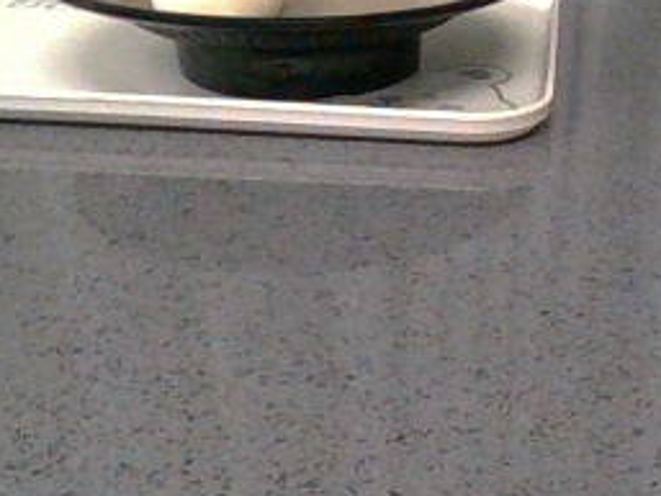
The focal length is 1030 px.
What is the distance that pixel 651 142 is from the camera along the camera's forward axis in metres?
0.408

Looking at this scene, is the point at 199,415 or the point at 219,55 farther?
the point at 219,55

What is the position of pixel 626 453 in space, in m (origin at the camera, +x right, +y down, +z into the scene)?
(0.069, 0.048, 0.229)

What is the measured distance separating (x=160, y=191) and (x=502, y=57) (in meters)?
0.211

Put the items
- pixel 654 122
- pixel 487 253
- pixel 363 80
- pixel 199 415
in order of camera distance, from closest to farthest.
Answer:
pixel 199 415, pixel 487 253, pixel 654 122, pixel 363 80

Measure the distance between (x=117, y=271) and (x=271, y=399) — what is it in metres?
0.090

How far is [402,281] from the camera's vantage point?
0.311m

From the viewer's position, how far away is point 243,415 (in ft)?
0.823

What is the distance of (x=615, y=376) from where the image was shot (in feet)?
0.846

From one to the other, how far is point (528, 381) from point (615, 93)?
0.247 m

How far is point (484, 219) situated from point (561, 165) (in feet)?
0.193

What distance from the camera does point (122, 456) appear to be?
24.0 cm

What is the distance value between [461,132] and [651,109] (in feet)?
0.336

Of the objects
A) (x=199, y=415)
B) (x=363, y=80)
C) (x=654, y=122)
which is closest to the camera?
(x=199, y=415)

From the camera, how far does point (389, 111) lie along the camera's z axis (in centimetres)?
40.8

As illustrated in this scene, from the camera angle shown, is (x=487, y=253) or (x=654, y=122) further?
(x=654, y=122)

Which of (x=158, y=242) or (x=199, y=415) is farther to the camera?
(x=158, y=242)

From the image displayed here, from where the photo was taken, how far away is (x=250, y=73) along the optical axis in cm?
45.4

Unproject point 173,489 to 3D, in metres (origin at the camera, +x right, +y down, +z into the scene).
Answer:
(-0.034, 0.053, 0.227)

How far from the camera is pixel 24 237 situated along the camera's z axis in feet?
1.147

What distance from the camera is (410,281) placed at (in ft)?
1.020

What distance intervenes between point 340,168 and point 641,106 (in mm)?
150

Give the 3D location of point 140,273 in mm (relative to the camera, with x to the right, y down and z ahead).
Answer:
(-57, 8, 322)
